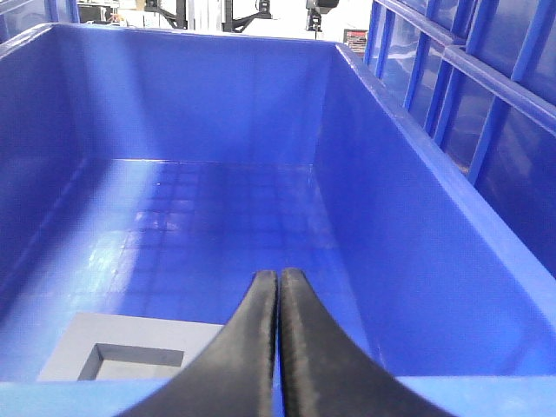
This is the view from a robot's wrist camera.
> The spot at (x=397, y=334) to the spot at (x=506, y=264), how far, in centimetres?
My estimate is 12.7 centimeters.
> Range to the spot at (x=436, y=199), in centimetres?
Looks like 24.9 centimeters.
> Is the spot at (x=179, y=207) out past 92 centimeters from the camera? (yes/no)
No.
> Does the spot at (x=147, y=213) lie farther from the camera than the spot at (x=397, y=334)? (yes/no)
Yes.
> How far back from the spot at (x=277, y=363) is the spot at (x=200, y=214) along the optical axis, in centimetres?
It's 36.8 centimeters farther away.
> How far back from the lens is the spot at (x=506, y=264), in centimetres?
18.6 centimeters from the camera.
